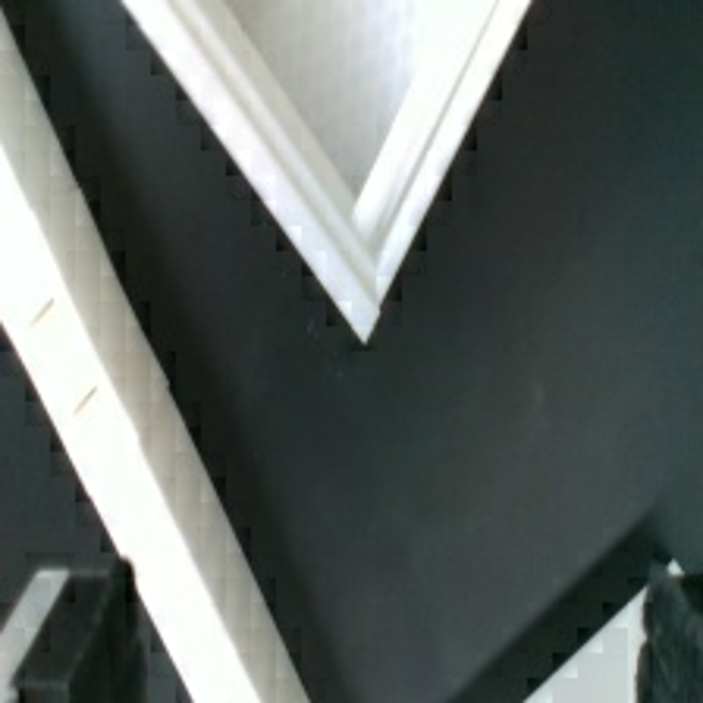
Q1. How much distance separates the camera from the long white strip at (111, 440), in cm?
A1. 16.1 centimetres.

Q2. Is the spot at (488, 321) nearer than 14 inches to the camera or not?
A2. Yep.

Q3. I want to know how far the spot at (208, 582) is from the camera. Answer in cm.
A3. 17.3 centimetres.

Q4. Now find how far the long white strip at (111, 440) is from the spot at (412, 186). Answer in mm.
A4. 107 millimetres.

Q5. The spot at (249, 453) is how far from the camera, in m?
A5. 0.196 metres.

